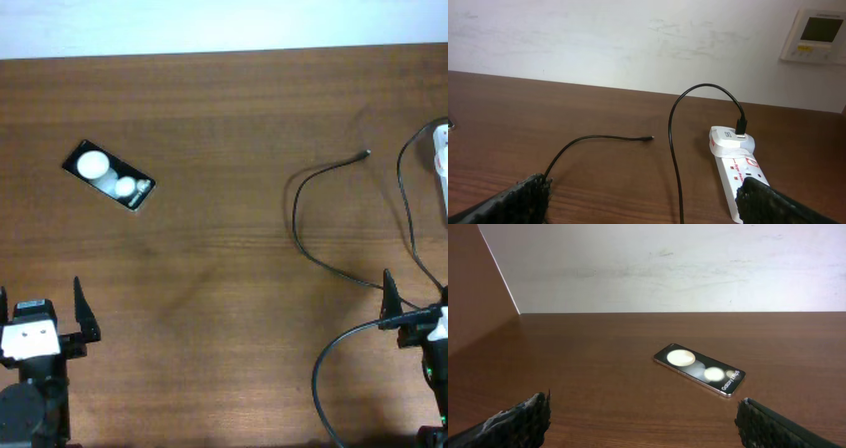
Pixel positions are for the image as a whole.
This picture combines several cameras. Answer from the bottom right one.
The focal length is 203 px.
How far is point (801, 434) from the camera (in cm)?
6.3
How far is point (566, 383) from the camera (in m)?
0.38
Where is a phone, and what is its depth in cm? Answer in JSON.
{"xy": [699, 369], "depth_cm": 37.8}
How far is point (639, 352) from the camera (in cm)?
45.0
